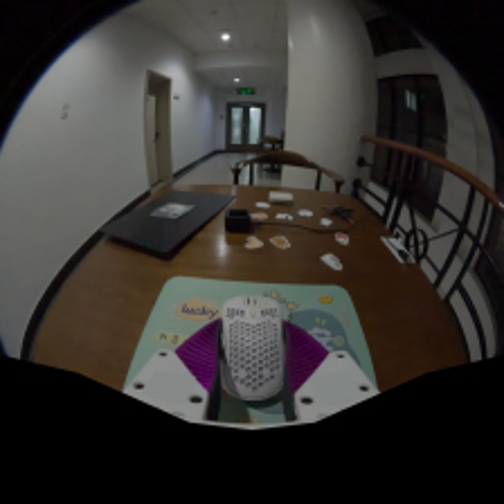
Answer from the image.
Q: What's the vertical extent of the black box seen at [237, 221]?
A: 32 mm
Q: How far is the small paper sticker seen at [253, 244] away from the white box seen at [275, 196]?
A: 229 mm
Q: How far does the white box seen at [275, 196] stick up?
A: 18 mm
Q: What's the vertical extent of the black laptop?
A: 16 mm
